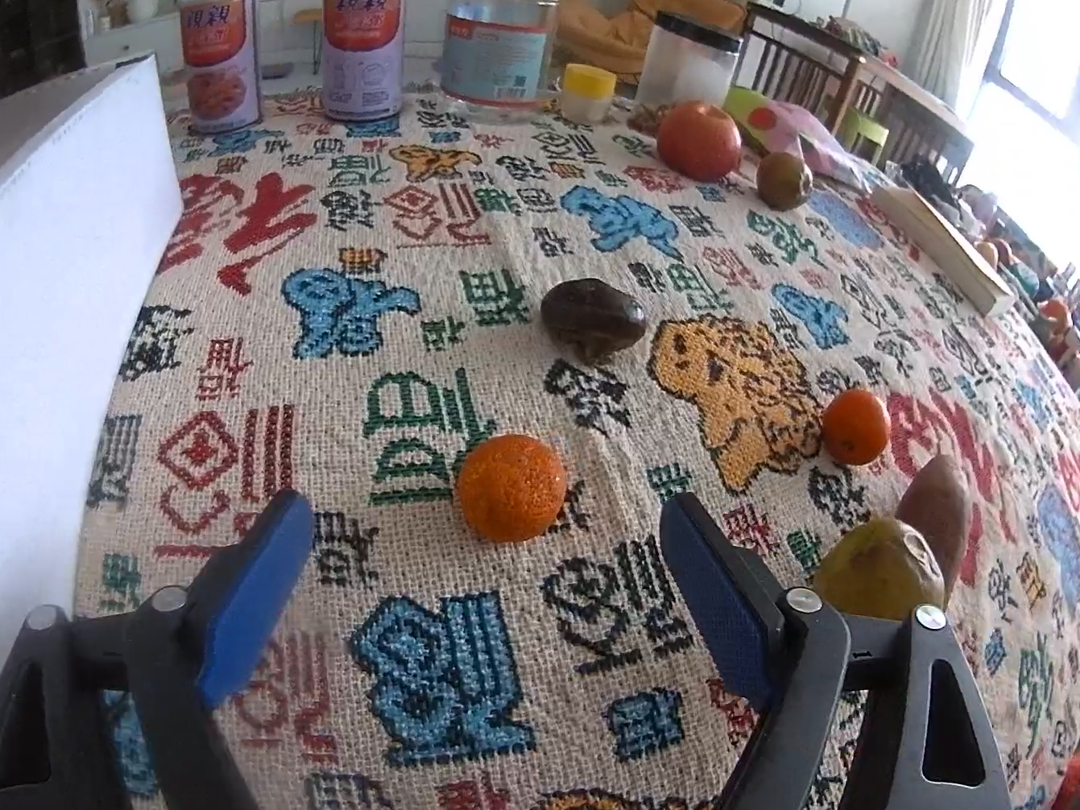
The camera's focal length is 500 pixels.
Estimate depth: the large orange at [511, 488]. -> 0.135 m.
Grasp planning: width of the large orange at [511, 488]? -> 0.032 m.
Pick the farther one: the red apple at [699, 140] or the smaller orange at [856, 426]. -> The red apple.
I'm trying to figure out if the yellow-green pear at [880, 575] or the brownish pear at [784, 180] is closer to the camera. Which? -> The yellow-green pear.
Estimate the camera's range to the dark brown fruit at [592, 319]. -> 0.184 m.
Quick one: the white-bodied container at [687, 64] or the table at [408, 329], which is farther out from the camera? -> The white-bodied container.
